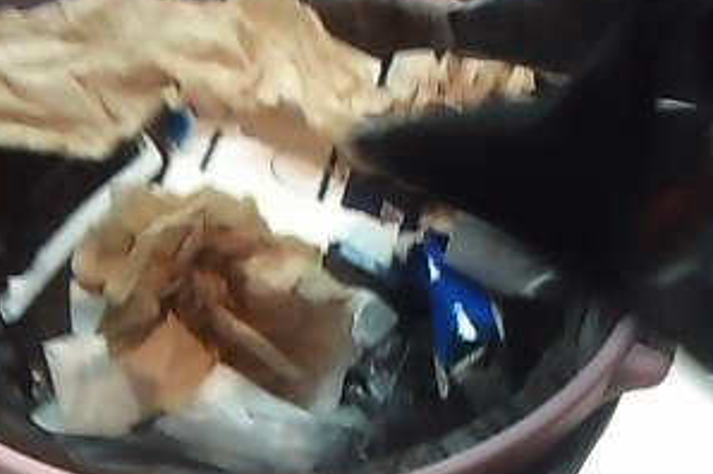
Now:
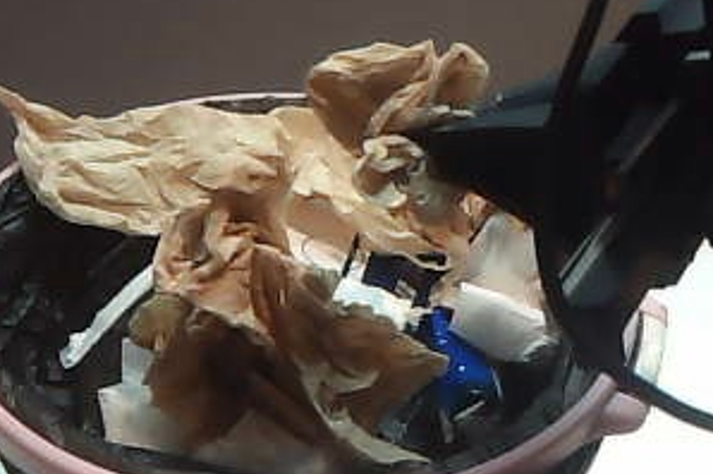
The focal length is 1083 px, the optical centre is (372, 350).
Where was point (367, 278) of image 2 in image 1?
[347, 201]
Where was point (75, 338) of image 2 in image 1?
[14, 283]
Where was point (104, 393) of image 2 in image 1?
[51, 348]
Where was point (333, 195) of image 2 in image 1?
[305, 101]
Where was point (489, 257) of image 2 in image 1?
hidden
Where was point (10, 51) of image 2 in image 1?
out of view
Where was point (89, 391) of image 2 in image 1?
[34, 348]
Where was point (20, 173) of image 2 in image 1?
out of view
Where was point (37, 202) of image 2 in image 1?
out of view
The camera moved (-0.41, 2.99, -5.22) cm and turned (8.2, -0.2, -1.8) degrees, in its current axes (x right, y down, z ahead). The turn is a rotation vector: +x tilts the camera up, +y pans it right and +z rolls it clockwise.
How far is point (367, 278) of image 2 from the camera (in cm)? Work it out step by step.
Match in image 1: (347, 201)
Lens distortion: small
Corrected for the turn = (347, 201) rotated by (-8.2, 0.2, 1.8) degrees = (353, 356)
Shift in y = 356 − 278 = 78 px
Pixels from centre = 356 − 350 = 6 px
Depth = (focal length × move down − pixels from centre × move ahead) / shift = (1083 × 2.99 − 6 × (-5.22)) / 78 = (3238.17 − (-31.32)) / 78 = 3269.49 / 78 = 41.9 cm
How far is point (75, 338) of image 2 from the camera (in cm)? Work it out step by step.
Match in image 1: (14, 283)
Lens distortion: small
Corrected for the turn = (14, 283) rotated by (-8.2, 0.2, 1.8) degrees = (18, 427)
Shift in y = 427 − 338 = 89 px
Pixels from centre = 427 − 350 = 77 px
Depth = (focal length × move down − pixels from centre × move ahead) / shift = (1083 × 2.99 − 77 × (-5.22)) / 89 = (3238.17 − (-401.94)) / 89 = 3640.11 / 89 = 40.9 cm
